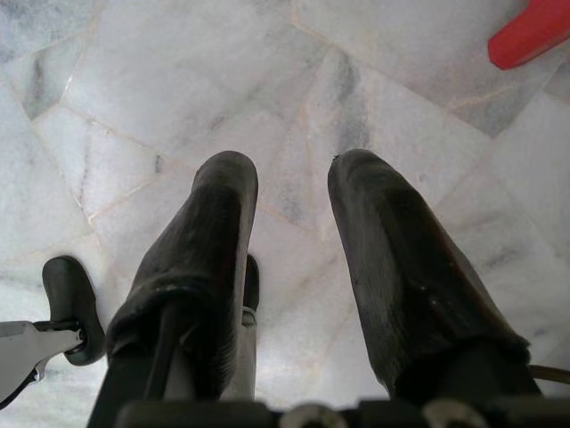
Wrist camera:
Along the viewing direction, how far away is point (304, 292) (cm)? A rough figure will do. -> 65
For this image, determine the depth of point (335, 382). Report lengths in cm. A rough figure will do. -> 64
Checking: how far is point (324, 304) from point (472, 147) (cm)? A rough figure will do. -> 40
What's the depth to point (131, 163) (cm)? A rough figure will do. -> 65
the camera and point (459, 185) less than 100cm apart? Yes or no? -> yes
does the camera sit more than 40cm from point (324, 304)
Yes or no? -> yes
